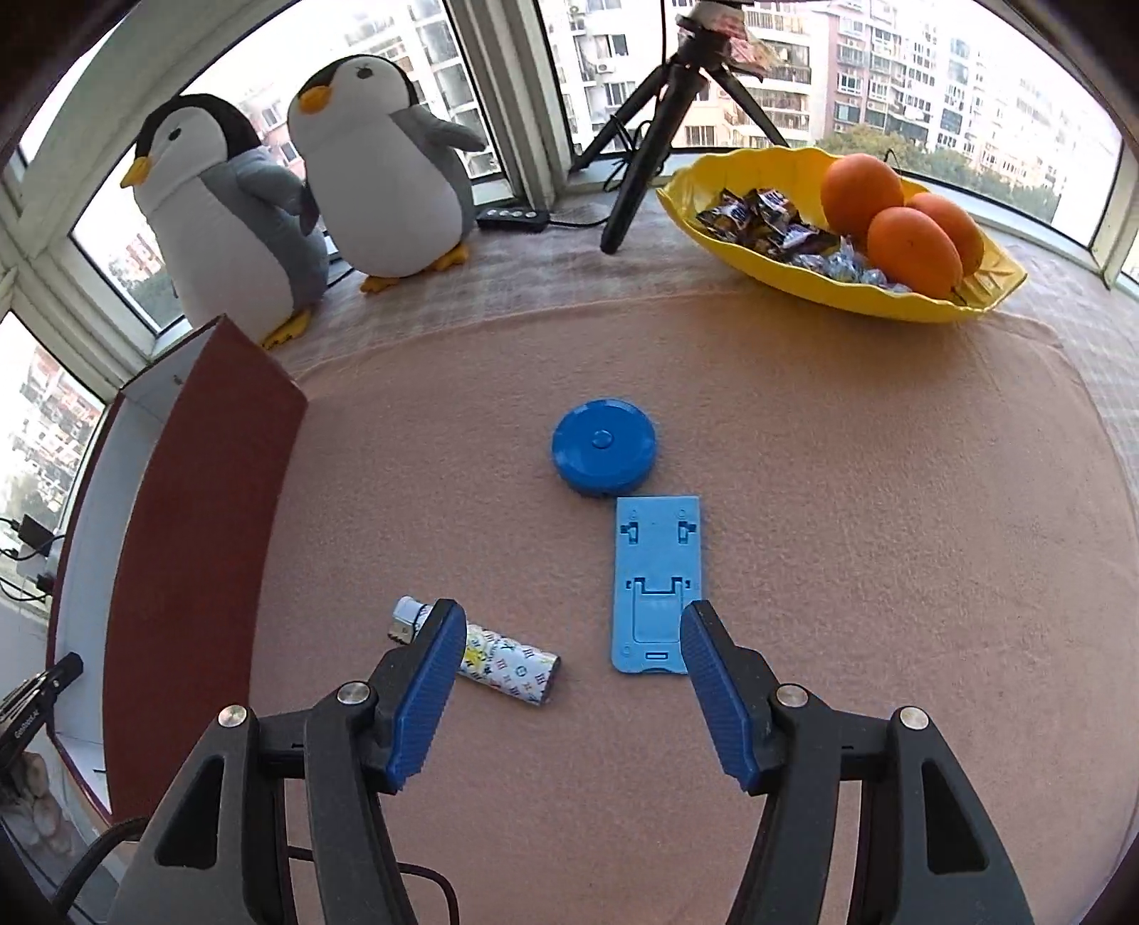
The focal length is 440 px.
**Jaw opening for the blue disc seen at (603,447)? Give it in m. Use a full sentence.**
The width across the blue disc seen at (603,447) works out to 0.049 m.

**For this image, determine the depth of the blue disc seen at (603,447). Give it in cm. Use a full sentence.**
In camera coordinates, the blue disc seen at (603,447) has a depth of 20.3 cm.

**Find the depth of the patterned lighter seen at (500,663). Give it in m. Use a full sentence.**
The estimated depth of the patterned lighter seen at (500,663) from the camera is 0.171 m.

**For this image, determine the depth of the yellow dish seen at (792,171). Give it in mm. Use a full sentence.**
The yellow dish seen at (792,171) appears at a camera distance of 262 mm.

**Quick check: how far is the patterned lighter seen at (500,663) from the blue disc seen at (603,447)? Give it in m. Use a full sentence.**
Measured in 3D, the distance from the patterned lighter seen at (500,663) to the blue disc seen at (603,447) is 0.107 m.

